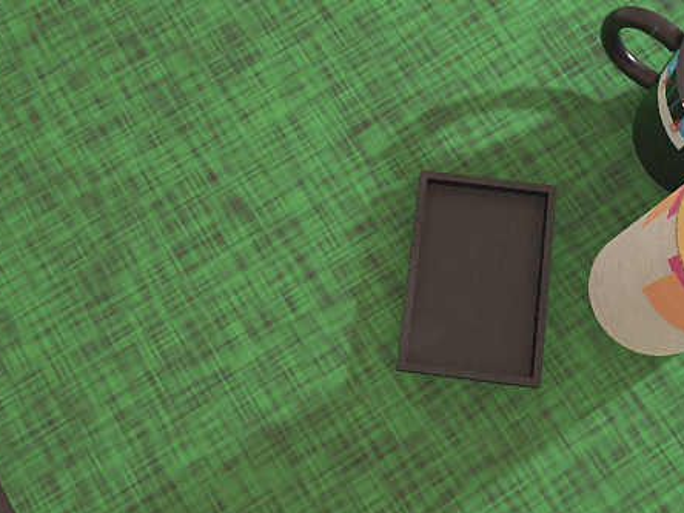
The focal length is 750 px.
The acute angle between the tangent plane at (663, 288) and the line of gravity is 0 deg.
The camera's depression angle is 77 deg.
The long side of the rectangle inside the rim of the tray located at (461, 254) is 10cm.
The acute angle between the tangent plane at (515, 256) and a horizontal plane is 0 deg.
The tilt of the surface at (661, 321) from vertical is 0 deg.
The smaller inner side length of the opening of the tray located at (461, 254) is 6cm.
